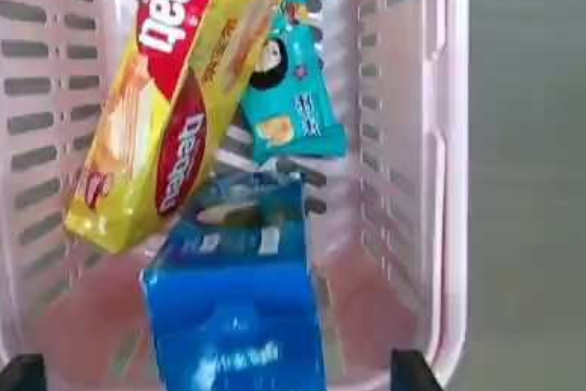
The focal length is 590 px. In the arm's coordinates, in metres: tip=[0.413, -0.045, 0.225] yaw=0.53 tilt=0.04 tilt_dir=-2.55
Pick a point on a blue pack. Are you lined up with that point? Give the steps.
Blue pack: at (228, 290)
Going straight down, the gripper lands at: (236, 293)
Offset right in the image ≈ -0.003 m
Offset up in the image ≈ 0.001 m
Image right, in the arm's axes = (cos(yaw), sin(yaw)) = (cos(0.53), sin(0.53)) = (0.863, 0.506)
Image up, in the arm's axes = (-sin(yaw), cos(yaw)) = (-0.506, 0.863)
Move = offset right · image right + offset up · image up = -0.003 · (0.863, 0.506) + 0.001 · (-0.506, 0.863) = (-0.003, -0.001) m
Goal = tip + move = (0.413, -0.045) + (-0.003, -0.001) = (0.410, -0.046) m
Distance to move = √((-0.003)² + (-0.001)²) = 0.003 m
Lined up (within 0.02 m)? 0.003 < 0.02, so yes
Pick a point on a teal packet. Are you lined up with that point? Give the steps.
Teal packet: at (286, 101)
Going straight down, the gripper lands at: (236, 293)
Offset right in the image ≈ 0.018 m
Offset up in the image ≈ 0.060 m
Image right, in the arm's axes = (cos(yaw), sin(yaw)) = (cos(0.53), sin(0.53)) = (0.863, 0.506)
Image up, in the arm's axes = (-sin(yaw), cos(yaw)) = (-0.506, 0.863)
Move = offset right · image right + offset up · image up = 0.018 · (0.863, 0.506) + 0.060 · (-0.506, 0.863) = (-0.015, 0.061) m
Goal = tip + move = (0.413, -0.045) + (-0.015, 0.061) = (0.398, 0.016) m
Distance to move = √((-0.015)² + 0.061²) = 0.063 m
Lined up (within 0.02 m)? 0.063 ≥ 0.02, so no
